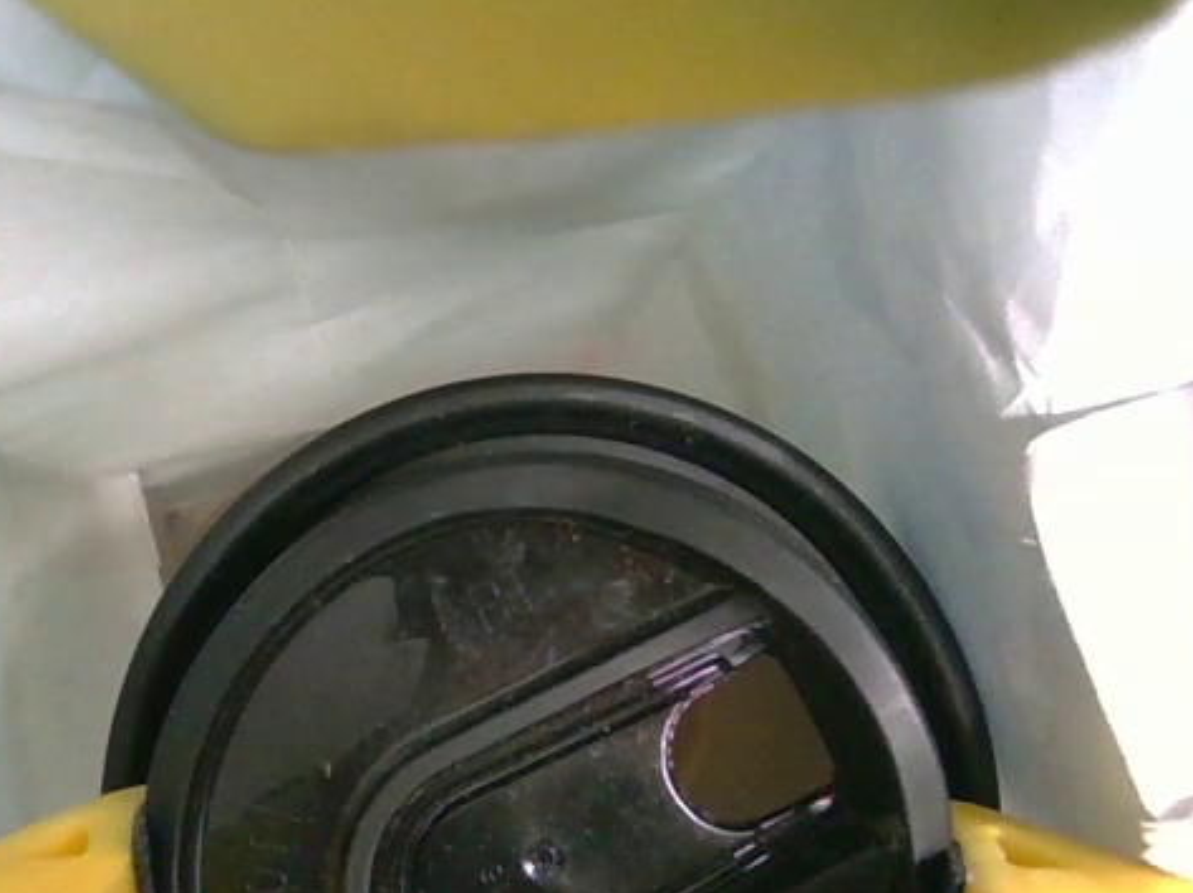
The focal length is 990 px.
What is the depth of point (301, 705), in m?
0.083
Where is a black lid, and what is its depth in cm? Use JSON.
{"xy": [558, 773], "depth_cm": 8.4}
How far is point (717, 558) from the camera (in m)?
0.081
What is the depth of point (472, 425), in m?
0.091
